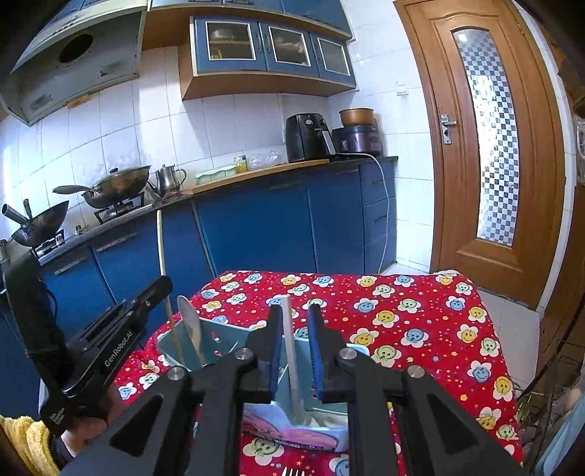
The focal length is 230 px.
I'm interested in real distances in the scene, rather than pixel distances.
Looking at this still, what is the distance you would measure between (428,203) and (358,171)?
54.1cm

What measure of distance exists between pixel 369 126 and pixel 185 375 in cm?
145.7

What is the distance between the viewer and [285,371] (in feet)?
0.563

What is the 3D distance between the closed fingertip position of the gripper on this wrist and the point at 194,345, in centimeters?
15.1

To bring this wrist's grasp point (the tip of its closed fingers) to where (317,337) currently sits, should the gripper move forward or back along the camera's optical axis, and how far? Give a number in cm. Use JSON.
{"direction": "back", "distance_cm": 3.9}

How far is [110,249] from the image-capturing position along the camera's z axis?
0.528 metres

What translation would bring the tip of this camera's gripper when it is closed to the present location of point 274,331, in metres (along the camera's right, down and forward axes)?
(-0.009, -0.003, -0.035)

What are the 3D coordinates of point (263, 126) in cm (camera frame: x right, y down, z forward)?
(-18.6, -79.9, 123.1)

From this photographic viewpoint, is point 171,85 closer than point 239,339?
No

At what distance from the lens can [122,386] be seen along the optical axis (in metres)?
0.231

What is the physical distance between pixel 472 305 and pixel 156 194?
4.179ft

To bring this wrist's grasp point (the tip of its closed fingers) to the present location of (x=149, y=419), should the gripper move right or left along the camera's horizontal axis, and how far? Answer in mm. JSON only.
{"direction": "left", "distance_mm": 46}

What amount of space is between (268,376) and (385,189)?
1429 millimetres

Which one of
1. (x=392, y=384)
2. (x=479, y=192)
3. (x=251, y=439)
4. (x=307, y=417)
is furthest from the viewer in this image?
(x=479, y=192)

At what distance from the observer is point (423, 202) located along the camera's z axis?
1241 millimetres

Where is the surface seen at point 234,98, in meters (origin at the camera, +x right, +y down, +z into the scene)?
(-0.351, -0.930, 1.072)

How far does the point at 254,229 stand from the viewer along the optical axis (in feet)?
2.708

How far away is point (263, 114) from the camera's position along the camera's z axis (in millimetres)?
1207

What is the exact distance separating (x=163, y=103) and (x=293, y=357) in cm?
132.3

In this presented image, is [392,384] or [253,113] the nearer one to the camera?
[392,384]

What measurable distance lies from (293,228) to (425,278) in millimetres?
628

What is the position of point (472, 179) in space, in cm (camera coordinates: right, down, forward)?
(100.9, -41.9, 90.7)

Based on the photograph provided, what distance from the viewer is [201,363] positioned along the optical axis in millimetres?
222

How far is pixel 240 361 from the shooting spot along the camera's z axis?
0.239 ft

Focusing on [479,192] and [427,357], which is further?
[479,192]

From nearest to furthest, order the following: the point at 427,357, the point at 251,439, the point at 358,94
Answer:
the point at 251,439, the point at 427,357, the point at 358,94

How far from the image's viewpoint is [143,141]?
0.860 meters
